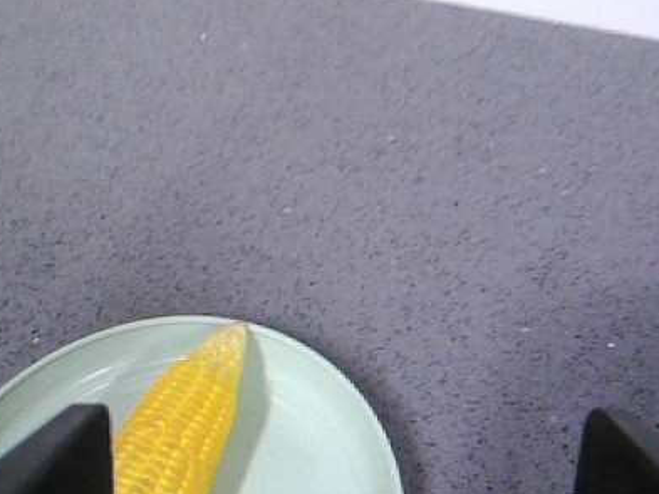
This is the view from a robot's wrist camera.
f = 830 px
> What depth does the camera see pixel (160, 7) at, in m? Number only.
0.598
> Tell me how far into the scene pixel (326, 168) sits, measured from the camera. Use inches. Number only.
19.4
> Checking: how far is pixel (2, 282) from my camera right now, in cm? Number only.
44.8
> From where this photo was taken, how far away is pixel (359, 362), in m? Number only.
0.406
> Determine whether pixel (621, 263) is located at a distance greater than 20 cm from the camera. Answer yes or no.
yes
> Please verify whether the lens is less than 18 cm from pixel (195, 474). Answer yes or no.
no
